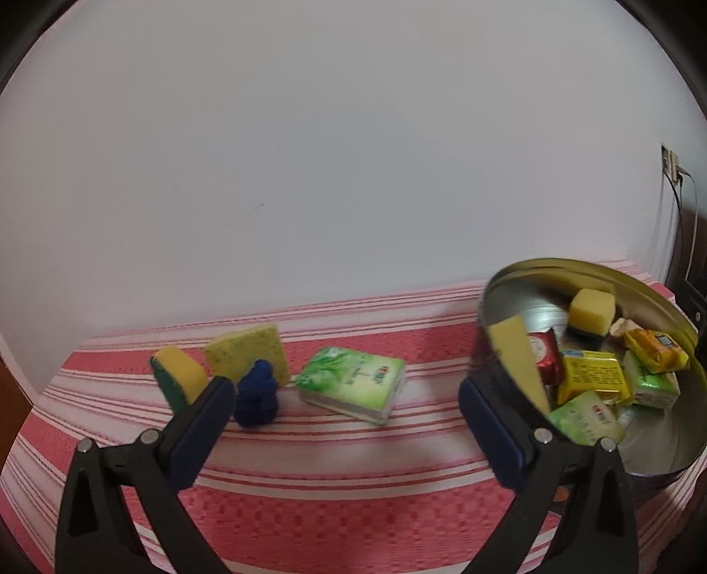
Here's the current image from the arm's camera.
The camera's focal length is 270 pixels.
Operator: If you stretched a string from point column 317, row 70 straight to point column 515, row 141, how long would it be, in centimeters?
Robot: Roughly 26.1 centimeters in a straight line.
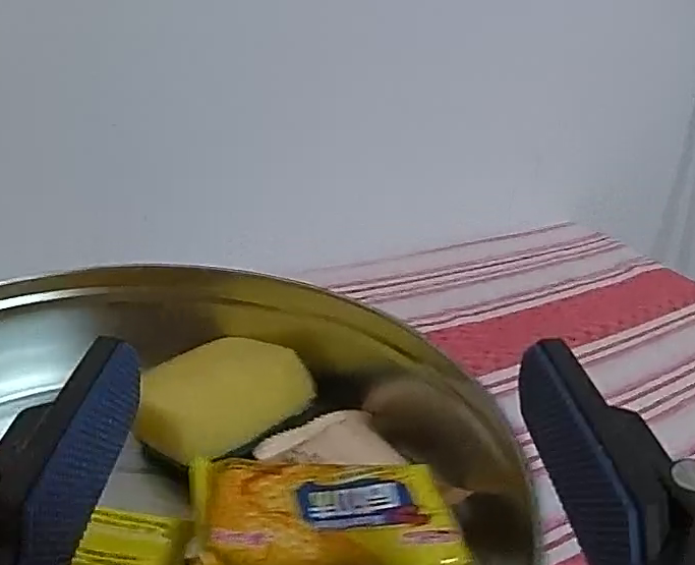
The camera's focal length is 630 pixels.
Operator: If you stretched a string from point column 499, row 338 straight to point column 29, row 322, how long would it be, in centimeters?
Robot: Roughly 25.4 centimeters in a straight line.
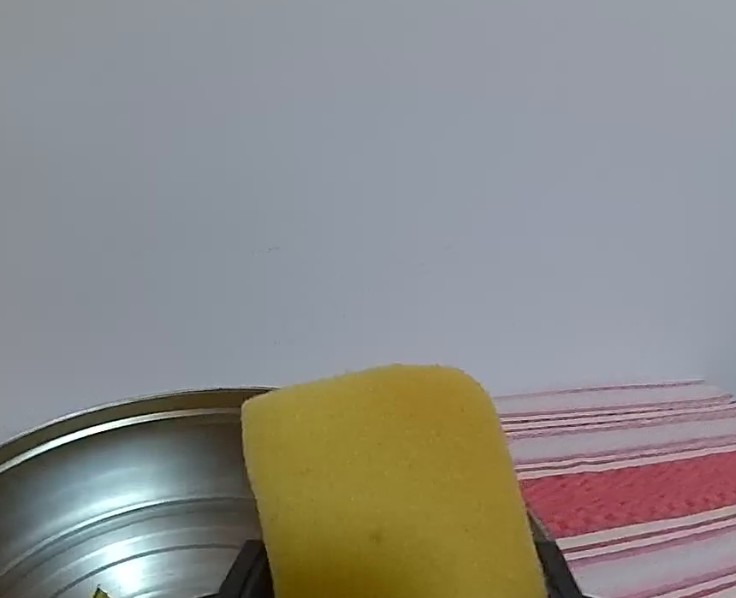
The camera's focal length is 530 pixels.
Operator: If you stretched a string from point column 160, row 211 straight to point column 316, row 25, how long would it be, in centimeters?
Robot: Roughly 15.0 centimeters in a straight line.
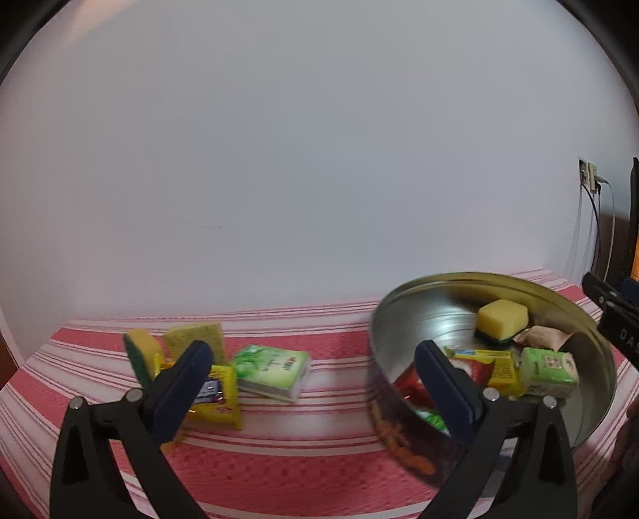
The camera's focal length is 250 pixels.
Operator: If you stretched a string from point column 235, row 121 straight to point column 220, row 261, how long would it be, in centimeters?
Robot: Roughly 21.9 centimeters in a straight line.
